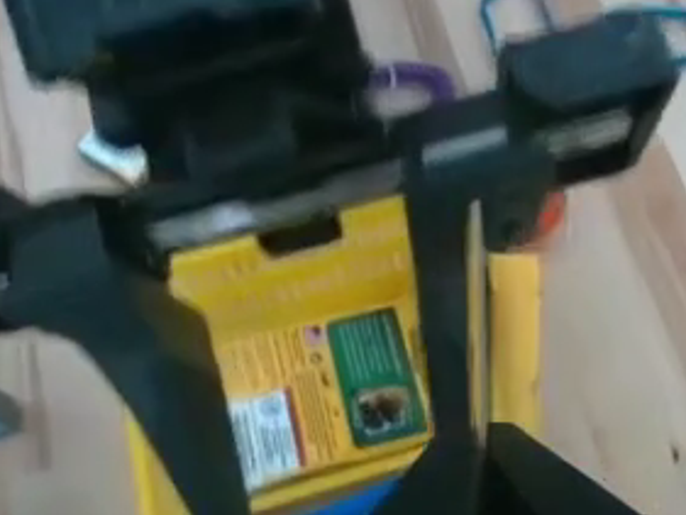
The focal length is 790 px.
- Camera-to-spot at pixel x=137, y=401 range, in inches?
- 6.8 inches
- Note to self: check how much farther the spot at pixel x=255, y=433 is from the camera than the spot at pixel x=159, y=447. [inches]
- 6.6 inches
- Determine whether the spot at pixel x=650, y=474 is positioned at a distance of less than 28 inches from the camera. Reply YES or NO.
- YES
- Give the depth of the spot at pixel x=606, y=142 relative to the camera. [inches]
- 7.3 inches
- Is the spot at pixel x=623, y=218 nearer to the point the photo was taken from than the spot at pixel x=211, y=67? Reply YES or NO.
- NO
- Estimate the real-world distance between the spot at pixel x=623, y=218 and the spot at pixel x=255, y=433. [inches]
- 8.3 inches
